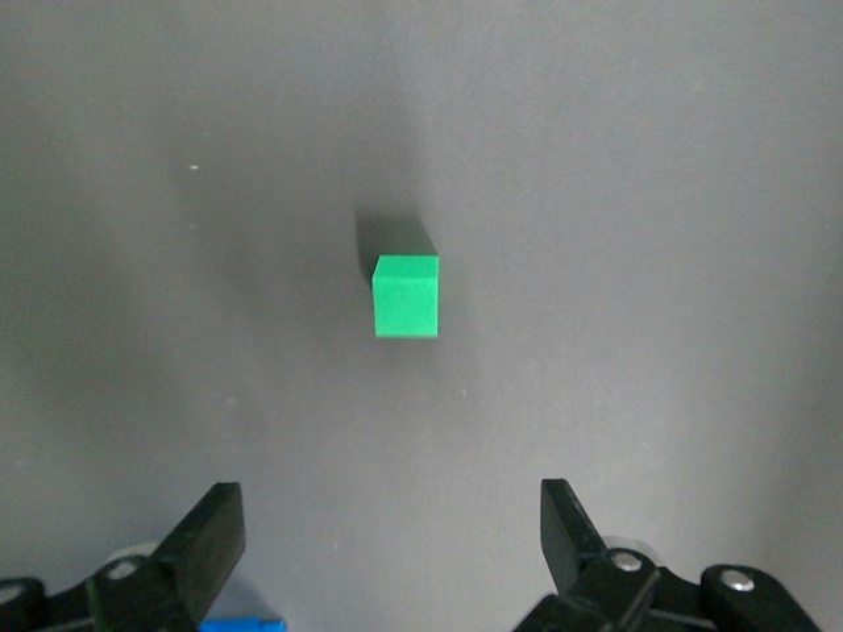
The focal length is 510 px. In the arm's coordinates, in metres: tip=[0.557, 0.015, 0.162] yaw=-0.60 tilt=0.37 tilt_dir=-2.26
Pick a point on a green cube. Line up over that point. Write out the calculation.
Green cube: pixel (405, 282)
Where the gripper would land: (414, 325)
Gap right in the picture ≈ -0.004 m
Gap up in the picture ≈ 0.025 m
Picture right, in the arm's axes = (cos(yaw), sin(yaw)) = (cos(-0.60), sin(-0.60)) = (0.825, -0.565)
Picture up, in the arm's axes = (-sin(yaw), cos(yaw)) = (0.565, 0.825)
Move = gap right × picture right + gap up × picture up = -0.004 × (0.825, -0.565) + 0.025 × (0.565, 0.825) = (0.011, 0.023) m
New position = tip + move = (0.557, 0.015) + (0.011, 0.023) = (0.568, 0.038) m
Distance to move = √(0.011² + 0.023²) = 0.025 m
Lined up before the move (within 0.02 m)? 0.025 ≥ 0.02, so no
